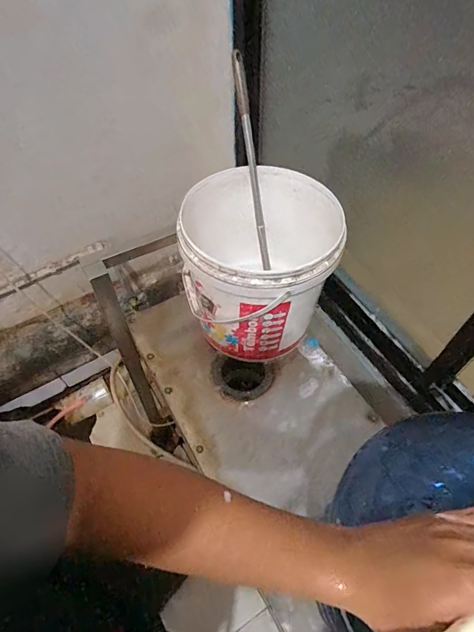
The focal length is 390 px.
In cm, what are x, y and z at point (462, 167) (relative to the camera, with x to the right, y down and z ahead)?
(50.3, -33.2, 86.7)

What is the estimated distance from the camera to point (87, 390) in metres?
1.615

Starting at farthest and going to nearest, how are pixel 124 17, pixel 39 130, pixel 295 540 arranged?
1. pixel 39 130
2. pixel 124 17
3. pixel 295 540

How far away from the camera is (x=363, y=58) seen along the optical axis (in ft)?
2.733

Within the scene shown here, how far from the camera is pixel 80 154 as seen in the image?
1083mm

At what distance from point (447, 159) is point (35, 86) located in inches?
35.91

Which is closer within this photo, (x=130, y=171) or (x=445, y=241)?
(x=445, y=241)

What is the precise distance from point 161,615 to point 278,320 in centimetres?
103.6

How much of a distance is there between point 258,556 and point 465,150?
91.0cm

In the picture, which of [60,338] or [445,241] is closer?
[445,241]

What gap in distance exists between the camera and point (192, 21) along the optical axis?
3.591ft

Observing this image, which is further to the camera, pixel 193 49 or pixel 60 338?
pixel 60 338

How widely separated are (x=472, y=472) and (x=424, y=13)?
79.5 centimetres

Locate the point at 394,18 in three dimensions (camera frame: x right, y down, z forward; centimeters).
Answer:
(29.5, -55.6, 72.5)

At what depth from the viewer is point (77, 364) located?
4.921ft

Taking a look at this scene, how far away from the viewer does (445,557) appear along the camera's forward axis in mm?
268

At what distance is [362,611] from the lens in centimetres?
28.0

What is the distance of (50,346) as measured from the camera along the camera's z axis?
4.424 ft

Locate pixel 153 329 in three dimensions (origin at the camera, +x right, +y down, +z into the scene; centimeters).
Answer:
(-21.2, 3.5, 99.1)

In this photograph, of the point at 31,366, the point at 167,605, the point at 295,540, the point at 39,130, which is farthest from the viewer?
the point at 31,366

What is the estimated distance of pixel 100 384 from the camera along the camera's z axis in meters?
1.644

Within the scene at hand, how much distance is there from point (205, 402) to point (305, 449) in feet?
0.750

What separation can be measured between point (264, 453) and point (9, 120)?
3.048ft
